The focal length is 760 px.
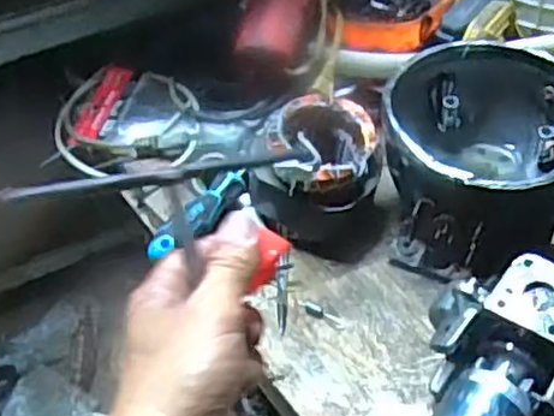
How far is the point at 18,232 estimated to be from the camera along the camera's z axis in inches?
42.03

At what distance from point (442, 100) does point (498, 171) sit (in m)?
0.09

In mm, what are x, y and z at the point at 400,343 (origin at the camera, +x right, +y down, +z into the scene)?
(104, 113, 624)

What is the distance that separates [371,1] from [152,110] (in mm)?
261

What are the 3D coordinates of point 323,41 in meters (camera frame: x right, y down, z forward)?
(0.048, -0.168, 0.771)

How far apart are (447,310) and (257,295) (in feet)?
0.62

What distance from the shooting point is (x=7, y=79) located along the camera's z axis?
93.4 centimetres

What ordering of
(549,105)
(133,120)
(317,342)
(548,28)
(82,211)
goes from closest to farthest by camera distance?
(317,342)
(549,105)
(133,120)
(548,28)
(82,211)

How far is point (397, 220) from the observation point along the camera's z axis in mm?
708

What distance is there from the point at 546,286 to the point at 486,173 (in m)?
0.24

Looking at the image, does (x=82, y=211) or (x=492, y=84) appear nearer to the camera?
(x=492, y=84)

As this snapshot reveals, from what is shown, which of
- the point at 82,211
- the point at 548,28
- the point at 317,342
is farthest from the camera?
the point at 82,211

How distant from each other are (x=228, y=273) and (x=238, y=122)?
40.8 cm

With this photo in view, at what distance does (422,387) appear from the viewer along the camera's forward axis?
594mm

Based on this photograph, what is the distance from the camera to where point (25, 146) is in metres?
0.99

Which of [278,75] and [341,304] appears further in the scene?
[278,75]

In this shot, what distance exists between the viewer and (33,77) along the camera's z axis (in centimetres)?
95.2

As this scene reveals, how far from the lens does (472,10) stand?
0.81m

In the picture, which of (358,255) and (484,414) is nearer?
(484,414)

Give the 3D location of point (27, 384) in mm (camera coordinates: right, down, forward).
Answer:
(-306, 217, 942)

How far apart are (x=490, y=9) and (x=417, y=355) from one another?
406mm

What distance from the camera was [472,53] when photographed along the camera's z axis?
691 mm

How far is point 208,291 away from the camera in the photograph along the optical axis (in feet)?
1.18
